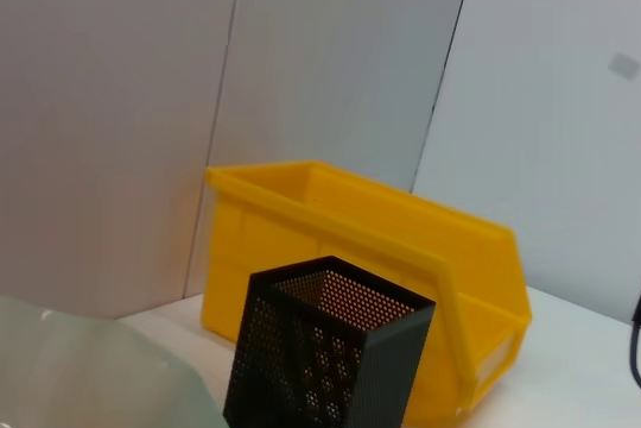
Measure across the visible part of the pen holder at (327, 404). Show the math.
True span ≈ 9.7 cm
Opposite edges: (232, 366), (403, 415)
Span in pixels = √((403 − 232)² + (415 − 366)²) = 178 px
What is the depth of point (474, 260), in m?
0.55
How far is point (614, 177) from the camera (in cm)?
82.0
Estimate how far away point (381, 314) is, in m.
0.40
